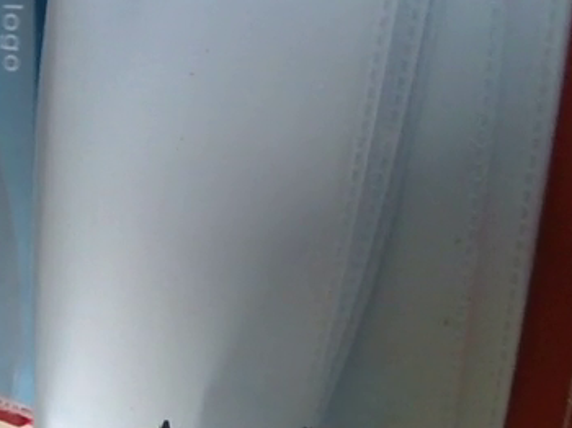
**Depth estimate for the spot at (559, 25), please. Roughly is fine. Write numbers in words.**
Eighty-one millimetres.

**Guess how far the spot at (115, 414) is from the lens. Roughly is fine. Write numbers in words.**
One hundred five millimetres.

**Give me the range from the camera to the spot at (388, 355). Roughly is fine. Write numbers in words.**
Ninety-five millimetres.

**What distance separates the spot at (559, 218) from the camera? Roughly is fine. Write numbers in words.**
Eighty-seven millimetres.

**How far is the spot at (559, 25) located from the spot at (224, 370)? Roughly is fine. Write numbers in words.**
Sixty-four millimetres.

